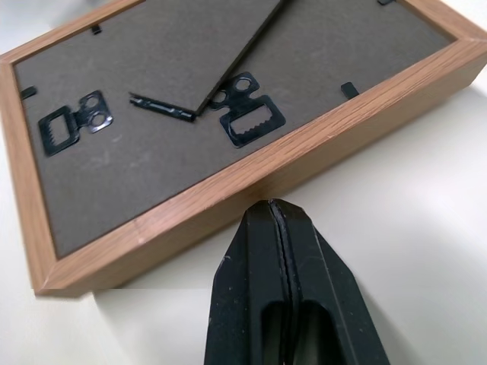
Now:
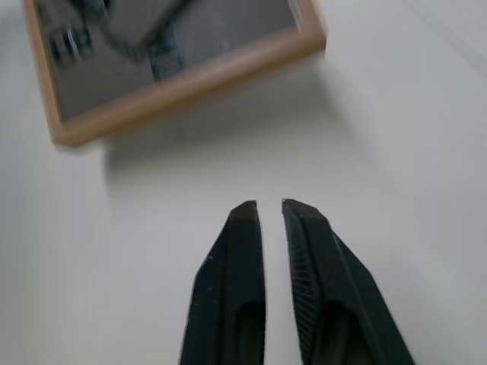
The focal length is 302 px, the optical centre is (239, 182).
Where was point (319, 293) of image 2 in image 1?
on the gripper
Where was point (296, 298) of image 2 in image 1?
on the gripper
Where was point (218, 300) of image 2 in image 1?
on the gripper
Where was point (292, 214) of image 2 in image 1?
on the gripper
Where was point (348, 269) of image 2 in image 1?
on the gripper
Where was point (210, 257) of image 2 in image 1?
on the gripper
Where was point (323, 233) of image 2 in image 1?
on the gripper
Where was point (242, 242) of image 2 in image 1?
on the gripper
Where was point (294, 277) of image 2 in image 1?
on the gripper
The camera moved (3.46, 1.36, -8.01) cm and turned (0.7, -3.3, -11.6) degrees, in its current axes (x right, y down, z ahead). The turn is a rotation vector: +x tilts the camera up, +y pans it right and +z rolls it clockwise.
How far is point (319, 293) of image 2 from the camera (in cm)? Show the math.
In image 1: it moves with the camera, so can't triangulate
Depth ≈ 6.0 cm
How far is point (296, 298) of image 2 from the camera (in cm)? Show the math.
In image 1: it moves with the camera, so can't triangulate
Depth ≈ 7.4 cm
